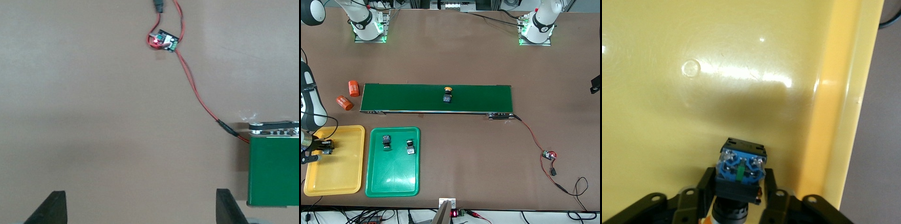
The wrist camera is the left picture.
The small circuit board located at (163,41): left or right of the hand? Going by the photo, right.
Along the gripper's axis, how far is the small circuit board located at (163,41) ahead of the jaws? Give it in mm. 416 millimetres ahead.
